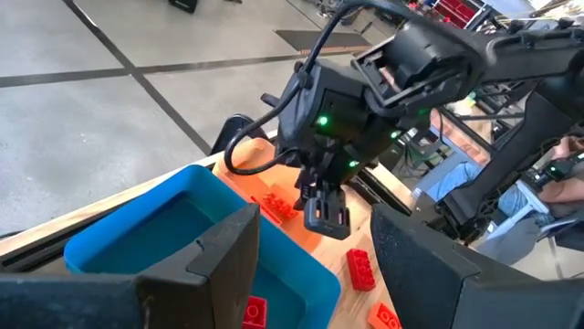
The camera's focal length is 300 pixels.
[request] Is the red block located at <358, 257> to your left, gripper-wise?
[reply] No
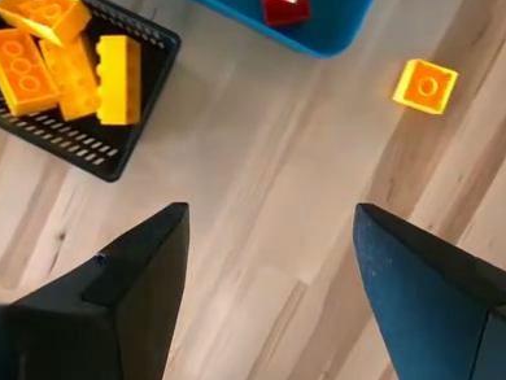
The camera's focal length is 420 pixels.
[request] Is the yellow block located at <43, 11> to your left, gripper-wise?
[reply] Yes
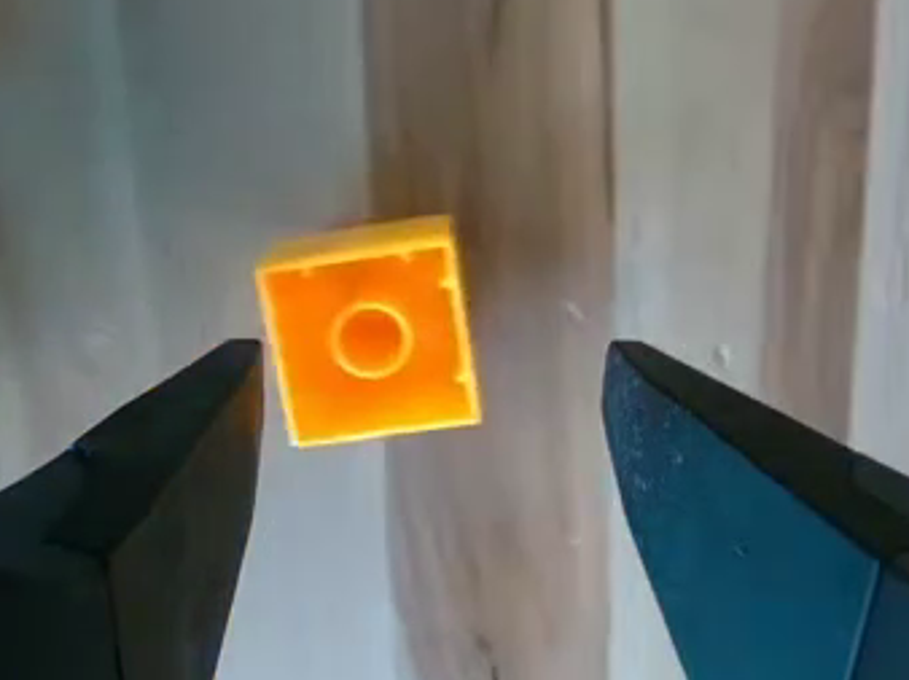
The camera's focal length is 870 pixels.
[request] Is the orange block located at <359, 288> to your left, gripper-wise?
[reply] Yes
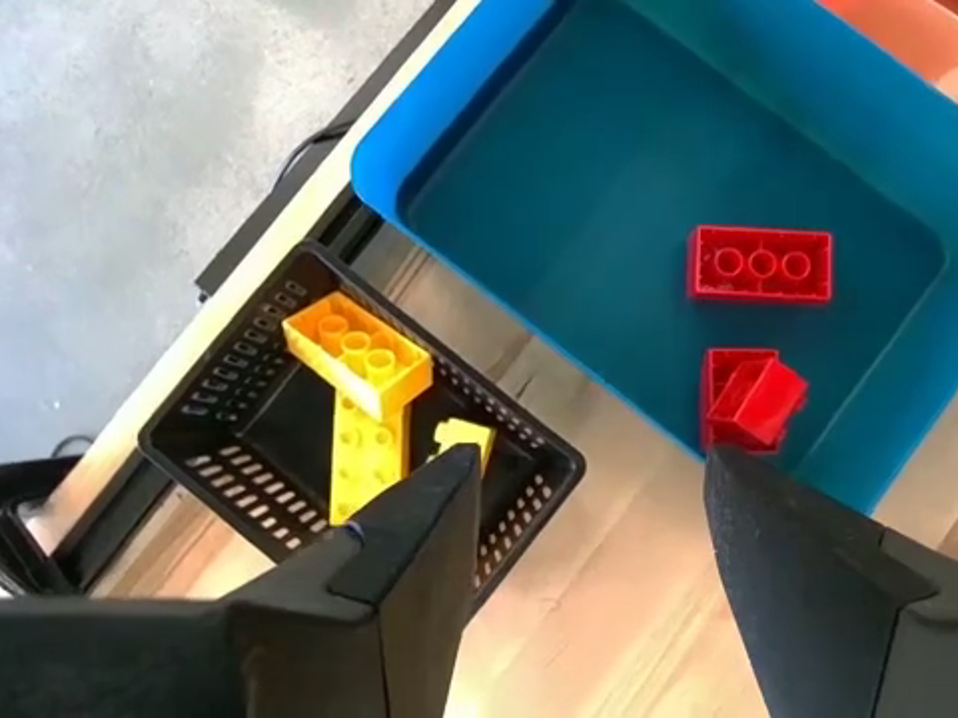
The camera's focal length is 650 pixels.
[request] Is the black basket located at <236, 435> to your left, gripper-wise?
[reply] Yes
